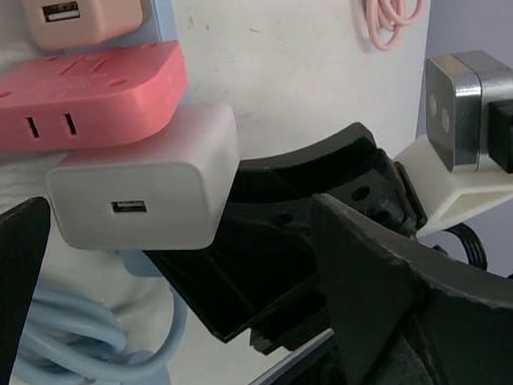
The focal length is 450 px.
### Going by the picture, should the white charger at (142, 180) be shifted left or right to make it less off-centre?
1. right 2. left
1

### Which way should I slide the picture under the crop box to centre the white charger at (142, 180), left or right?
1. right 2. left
1

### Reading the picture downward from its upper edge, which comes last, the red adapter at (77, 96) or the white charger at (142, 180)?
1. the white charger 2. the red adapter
1

